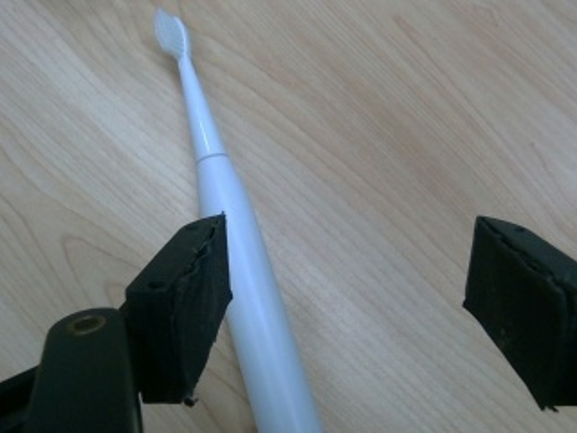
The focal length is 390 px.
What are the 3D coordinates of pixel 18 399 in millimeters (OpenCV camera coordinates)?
(-42, 28, 64)

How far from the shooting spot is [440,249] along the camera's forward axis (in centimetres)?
20.6

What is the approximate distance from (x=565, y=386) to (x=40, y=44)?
24.7 centimetres

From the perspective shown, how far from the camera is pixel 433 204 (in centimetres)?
21.2

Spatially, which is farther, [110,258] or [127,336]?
[110,258]

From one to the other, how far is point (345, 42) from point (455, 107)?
77 millimetres

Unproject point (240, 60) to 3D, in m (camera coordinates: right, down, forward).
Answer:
(-0.026, -0.086, 0.217)

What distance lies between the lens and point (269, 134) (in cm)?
20.8

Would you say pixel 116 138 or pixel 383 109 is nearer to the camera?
pixel 116 138

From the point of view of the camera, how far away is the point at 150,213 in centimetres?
18.7

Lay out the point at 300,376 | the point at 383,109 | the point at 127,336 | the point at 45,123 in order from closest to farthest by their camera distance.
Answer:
1. the point at 127,336
2. the point at 300,376
3. the point at 45,123
4. the point at 383,109

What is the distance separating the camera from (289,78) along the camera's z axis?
0.718ft

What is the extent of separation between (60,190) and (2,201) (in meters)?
0.023

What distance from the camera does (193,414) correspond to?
0.167 meters

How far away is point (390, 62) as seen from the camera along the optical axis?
0.764ft

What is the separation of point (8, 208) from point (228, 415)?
0.431ft

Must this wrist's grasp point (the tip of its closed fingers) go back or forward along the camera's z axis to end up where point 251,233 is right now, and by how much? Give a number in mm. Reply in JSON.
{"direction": "forward", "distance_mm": 65}

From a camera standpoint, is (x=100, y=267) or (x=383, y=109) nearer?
(x=100, y=267)

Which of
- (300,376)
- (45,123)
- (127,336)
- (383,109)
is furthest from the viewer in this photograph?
(383,109)

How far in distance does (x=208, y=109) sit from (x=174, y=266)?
13.7 centimetres

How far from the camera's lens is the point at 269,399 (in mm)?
159

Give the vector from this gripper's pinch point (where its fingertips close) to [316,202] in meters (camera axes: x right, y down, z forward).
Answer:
(-0.002, -0.013, 0.091)

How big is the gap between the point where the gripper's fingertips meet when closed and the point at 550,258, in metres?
0.052

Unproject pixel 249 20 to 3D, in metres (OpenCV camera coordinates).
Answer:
(-0.022, -0.112, 0.224)

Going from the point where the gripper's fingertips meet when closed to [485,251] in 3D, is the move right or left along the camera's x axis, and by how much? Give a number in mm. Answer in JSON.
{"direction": "right", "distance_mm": 30}

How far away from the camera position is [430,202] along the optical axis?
0.696ft

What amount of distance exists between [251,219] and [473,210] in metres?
0.127
